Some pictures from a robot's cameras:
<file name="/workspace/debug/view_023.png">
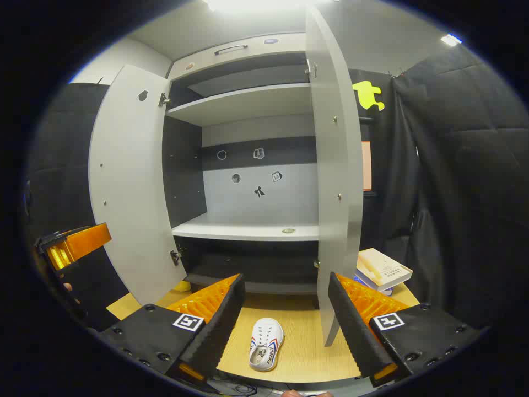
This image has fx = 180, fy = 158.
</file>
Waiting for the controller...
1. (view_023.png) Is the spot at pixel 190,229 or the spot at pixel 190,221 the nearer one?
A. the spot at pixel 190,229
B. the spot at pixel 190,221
A
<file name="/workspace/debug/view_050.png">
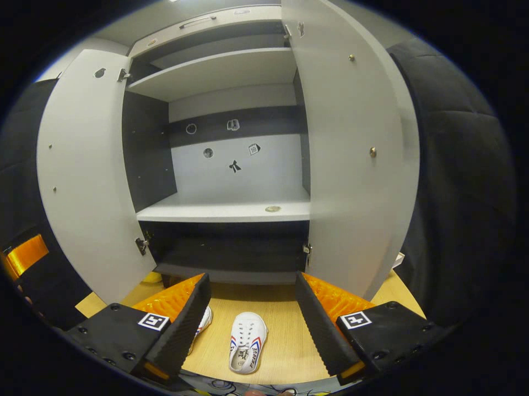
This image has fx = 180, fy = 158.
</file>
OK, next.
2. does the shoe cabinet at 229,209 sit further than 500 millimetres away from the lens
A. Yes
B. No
B
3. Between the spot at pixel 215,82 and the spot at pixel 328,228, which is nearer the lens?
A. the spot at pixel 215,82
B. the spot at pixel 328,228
B
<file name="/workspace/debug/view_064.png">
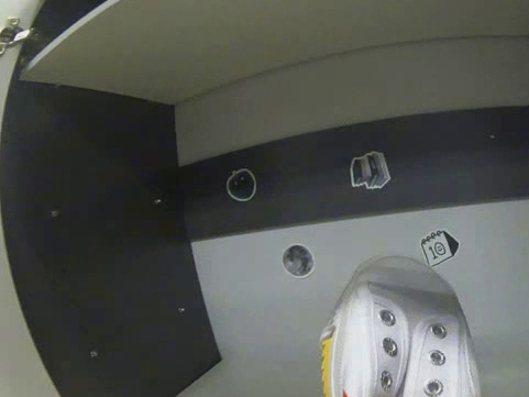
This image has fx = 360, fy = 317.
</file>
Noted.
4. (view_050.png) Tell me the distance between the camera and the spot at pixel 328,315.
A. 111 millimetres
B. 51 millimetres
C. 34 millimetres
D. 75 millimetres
D
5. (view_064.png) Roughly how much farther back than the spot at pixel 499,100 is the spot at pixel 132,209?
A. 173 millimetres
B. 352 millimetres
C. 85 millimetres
C
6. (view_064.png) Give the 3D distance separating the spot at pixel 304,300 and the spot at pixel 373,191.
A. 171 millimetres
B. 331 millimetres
A
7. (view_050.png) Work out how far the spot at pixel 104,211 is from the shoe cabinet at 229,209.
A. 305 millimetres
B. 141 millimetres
A
